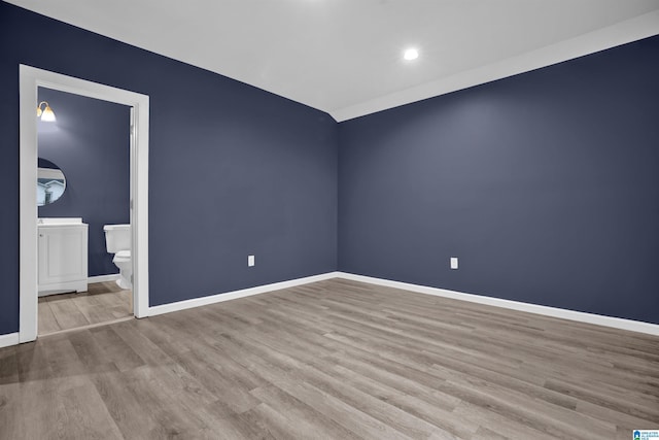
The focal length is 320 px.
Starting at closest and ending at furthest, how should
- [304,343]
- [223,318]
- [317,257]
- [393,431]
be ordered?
[393,431], [304,343], [223,318], [317,257]

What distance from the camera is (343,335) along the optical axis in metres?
2.50

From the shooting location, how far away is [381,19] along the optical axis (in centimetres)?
250

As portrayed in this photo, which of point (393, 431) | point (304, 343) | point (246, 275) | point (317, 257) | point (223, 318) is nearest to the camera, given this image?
point (393, 431)

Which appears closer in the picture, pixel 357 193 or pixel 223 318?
pixel 223 318

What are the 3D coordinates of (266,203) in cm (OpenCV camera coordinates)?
(-79, -20, 396)

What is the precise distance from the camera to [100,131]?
4492mm

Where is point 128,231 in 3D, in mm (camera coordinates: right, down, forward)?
(-2786, 157, 4410)

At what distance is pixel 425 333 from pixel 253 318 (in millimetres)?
1494

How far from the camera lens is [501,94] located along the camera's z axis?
3.29 metres

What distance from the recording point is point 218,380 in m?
1.81

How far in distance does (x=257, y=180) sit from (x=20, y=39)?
2.24m

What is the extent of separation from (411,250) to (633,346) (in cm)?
215

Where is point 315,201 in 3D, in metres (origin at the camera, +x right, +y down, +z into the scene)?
(-0.20, -0.27, 4.59)

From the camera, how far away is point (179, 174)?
3.17m

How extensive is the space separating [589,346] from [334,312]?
1.98m

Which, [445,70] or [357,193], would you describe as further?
[357,193]

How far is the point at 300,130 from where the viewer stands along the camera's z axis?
4.37 m

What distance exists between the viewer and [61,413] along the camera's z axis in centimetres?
151

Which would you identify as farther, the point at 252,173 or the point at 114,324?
the point at 252,173

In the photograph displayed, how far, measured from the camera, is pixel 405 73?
3488mm

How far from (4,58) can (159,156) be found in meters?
1.16

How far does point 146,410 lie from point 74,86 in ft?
8.25
